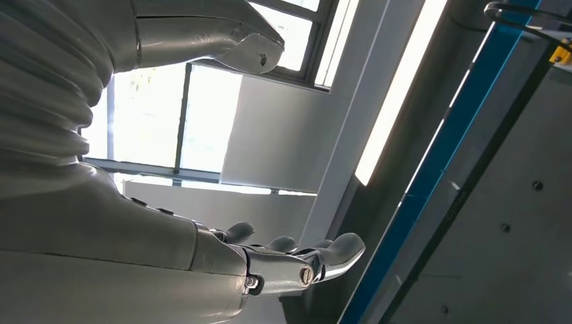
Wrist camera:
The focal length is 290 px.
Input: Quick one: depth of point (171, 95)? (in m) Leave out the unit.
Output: 1.99
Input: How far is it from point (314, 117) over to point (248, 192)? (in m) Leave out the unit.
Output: 0.83
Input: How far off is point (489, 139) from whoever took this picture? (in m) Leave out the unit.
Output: 1.26
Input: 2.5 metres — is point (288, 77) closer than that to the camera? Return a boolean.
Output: true
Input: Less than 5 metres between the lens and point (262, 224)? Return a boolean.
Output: true
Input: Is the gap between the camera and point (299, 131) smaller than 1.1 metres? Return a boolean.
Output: false
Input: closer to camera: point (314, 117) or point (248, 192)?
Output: point (314, 117)
